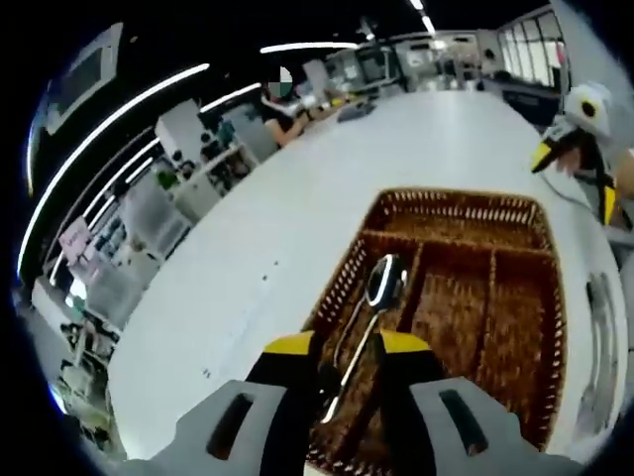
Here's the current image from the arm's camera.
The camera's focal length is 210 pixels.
**Question:** What's the depth to the point at (475, 341)?
**Answer:** ~16.2 cm

**Question:** i need the depth for the point at (461, 239)
**Answer:** ~25.7 cm

**Question:** The point at (192, 186) and the point at (370, 208): which one is nearer to the camera?
**Answer:** the point at (370, 208)

**Question:** How long would a straight line from the point at (447, 173) to the point at (238, 196) be?
**Answer:** ~69.0 cm

**Question:** How far is the point at (447, 173) from me, looking through this camera?
**Answer:** ~38.0 cm

